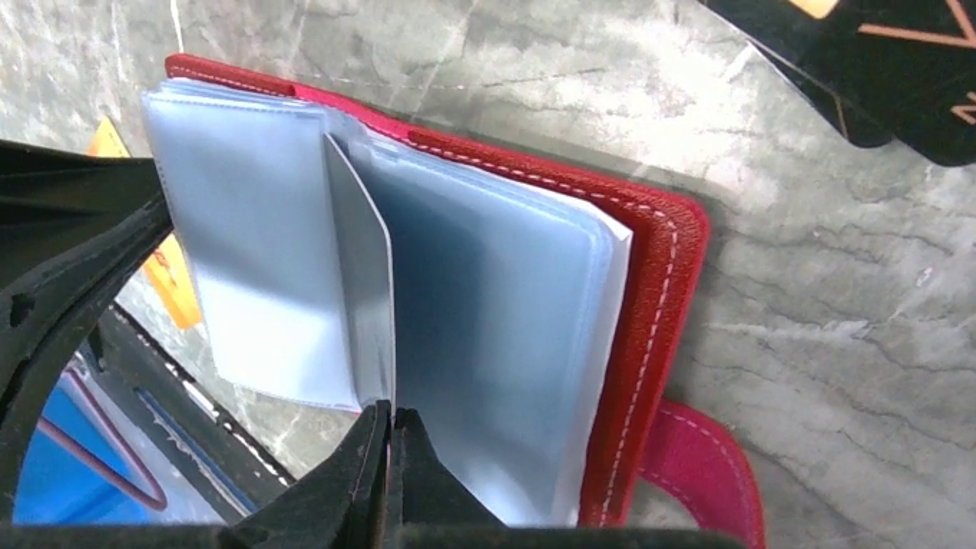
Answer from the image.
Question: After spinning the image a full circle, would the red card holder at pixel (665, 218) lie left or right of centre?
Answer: Right

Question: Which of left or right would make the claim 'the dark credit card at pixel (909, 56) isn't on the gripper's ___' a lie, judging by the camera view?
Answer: Right

